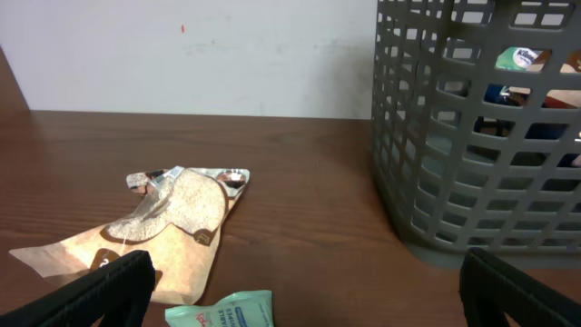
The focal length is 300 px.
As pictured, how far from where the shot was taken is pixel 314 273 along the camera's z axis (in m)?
0.292

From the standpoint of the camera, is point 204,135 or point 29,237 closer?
point 29,237

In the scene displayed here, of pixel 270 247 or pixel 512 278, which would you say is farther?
pixel 270 247

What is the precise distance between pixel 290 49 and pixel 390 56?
0.279 meters

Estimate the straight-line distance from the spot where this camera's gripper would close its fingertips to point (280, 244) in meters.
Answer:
0.235

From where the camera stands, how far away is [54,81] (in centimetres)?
58.9

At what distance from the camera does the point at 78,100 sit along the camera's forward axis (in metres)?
0.610

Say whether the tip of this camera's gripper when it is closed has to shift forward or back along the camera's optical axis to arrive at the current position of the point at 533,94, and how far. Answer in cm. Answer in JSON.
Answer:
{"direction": "forward", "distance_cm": 8.2}

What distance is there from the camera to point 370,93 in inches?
22.91

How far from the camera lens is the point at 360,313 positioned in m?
0.258

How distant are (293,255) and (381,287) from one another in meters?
0.092

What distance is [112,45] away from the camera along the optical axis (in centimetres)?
54.8

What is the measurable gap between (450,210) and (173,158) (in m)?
0.396

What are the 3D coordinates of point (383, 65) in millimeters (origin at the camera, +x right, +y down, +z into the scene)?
(103, -112, 335)

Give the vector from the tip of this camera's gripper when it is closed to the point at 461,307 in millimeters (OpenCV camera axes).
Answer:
(47, 6, -15)

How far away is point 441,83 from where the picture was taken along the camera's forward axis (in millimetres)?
213

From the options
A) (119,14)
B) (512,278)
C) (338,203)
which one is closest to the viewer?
(512,278)

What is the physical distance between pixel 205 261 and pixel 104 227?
0.350ft

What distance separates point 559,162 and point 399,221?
150 millimetres

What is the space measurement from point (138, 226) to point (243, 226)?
0.111 m

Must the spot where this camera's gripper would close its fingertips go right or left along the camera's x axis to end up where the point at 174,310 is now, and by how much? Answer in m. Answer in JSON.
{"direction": "left", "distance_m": 0.092}

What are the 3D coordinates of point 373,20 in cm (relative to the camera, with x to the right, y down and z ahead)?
(14.0, -25.0, 50.9)

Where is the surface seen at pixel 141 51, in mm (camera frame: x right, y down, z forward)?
(-286, -213, 551)

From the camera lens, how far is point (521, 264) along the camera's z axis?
28.7cm

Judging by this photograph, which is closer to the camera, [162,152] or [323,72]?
[162,152]

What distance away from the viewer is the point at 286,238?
332 mm

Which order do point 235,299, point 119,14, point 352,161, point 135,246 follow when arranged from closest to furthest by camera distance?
point 235,299 < point 135,246 < point 352,161 < point 119,14
